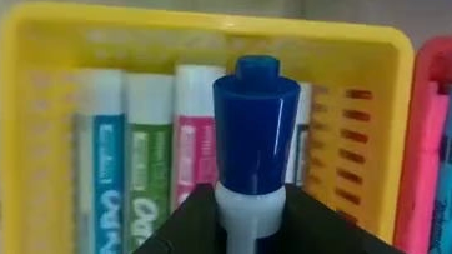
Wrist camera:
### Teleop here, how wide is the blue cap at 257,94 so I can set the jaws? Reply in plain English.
15 mm wide.

